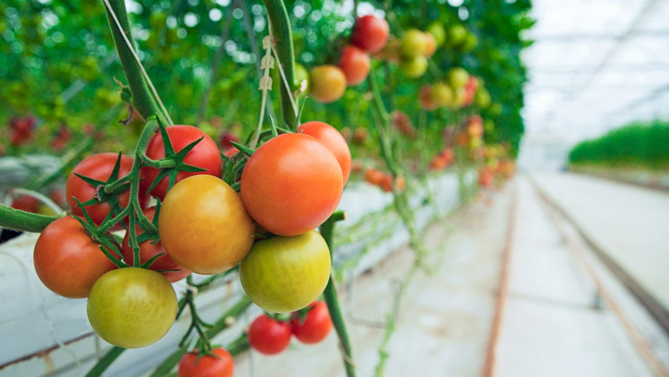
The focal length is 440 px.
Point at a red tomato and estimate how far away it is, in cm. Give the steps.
Location: (291, 184)
Opposite edges: (255, 219), (327, 149)
Size in pixels = √((327 - 255)² + (219 - 149)²) = 100 px
True size ≈ 6.5 cm
Depth = focal length · true size / size in pixels = 440 · 6.5 / 100 = 28.6 cm
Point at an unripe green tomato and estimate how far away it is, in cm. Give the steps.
Location: (132, 306)
Opposite edges: (86, 310), (176, 304)
Size in pixels = √((176 - 86)² + (310 - 304)²) = 90 px
True size ≈ 6.0 cm
Depth = focal length · true size / size in pixels = 440 · 6.0 / 90 = 29.3 cm
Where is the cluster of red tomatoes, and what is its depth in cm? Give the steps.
Location: (199, 228)
Opposite edges: (38, 274), (346, 180)
Size in pixels = √((346 - 38)² + (274 - 180)²) = 322 px
True size ≈ 21.8 cm
Depth = focal length · true size / size in pixels = 440 · 21.8 / 322 = 29.8 cm
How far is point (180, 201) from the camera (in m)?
0.279
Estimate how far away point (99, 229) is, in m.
0.303
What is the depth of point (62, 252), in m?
0.304
